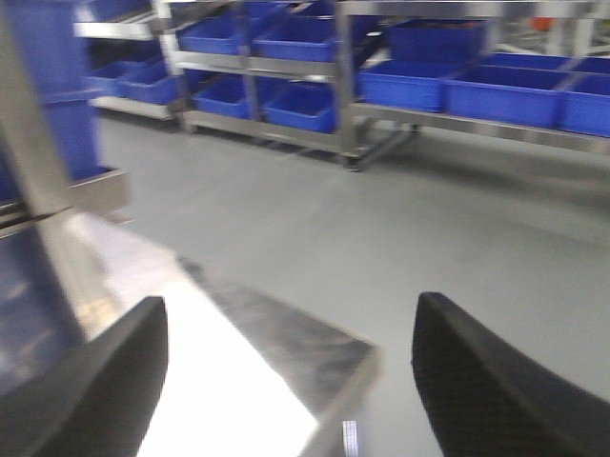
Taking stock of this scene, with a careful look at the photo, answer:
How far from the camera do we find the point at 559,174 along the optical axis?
7.751 ft

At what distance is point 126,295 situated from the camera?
529 millimetres

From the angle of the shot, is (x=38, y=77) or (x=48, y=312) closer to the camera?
(x=48, y=312)

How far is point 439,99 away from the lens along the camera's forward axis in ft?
7.041

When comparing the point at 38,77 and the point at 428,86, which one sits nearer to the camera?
the point at 38,77

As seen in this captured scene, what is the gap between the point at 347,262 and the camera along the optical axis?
182.7 centimetres

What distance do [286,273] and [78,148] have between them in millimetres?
1102

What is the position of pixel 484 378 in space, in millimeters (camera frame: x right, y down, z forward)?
(34, 30, 84)

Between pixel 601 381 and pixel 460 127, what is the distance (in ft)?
3.817

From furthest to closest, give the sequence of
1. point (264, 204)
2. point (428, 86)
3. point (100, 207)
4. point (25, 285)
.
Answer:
point (264, 204)
point (428, 86)
point (100, 207)
point (25, 285)

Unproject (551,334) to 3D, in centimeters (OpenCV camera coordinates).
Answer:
(77.0, 38.2, 141.8)

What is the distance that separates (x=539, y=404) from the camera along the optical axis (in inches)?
2.81

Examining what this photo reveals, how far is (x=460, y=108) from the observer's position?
208.9 centimetres

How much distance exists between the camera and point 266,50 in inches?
102.70

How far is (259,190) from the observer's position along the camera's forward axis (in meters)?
2.460

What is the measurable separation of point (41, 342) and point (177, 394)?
173mm

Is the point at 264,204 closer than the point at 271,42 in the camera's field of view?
Yes

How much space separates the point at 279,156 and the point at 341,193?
653 millimetres

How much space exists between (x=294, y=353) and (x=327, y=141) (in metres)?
2.261

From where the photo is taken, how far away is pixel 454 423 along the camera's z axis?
0.317ft

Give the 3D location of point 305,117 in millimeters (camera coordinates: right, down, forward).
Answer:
(62, -507, 2642)

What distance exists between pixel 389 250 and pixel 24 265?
146.8cm

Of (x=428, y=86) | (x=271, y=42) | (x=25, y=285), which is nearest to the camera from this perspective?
(x=25, y=285)
